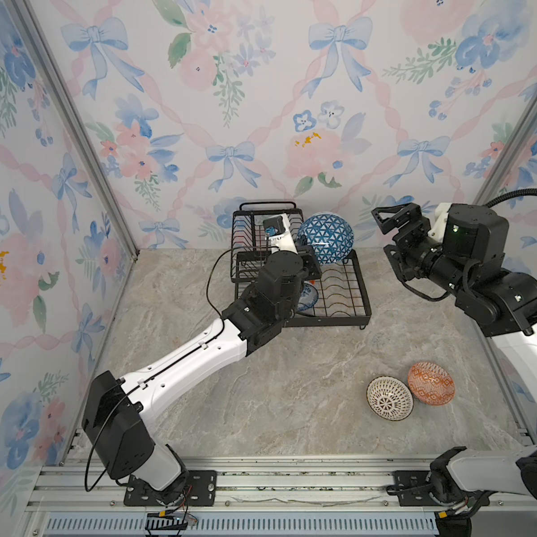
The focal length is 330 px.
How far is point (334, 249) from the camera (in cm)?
71.6
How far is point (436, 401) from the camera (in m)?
0.861
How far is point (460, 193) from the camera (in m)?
1.066
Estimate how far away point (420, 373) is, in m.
0.905
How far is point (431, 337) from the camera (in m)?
1.005
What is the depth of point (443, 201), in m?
1.097
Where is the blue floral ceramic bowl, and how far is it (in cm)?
(308, 296), 105.2 cm
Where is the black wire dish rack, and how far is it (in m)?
(343, 299), 1.086 m
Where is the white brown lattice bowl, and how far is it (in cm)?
(388, 397), 87.5 cm
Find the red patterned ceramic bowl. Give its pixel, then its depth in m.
(432, 384), 0.900 m
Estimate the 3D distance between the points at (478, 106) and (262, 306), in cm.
80.2
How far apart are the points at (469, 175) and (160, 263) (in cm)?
105.0
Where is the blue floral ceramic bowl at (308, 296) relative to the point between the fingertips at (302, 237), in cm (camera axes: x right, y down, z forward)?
4.8, 13.8, 34.2
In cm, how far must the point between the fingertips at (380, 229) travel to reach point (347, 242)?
8.1
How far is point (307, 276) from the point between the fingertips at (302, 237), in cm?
10.4
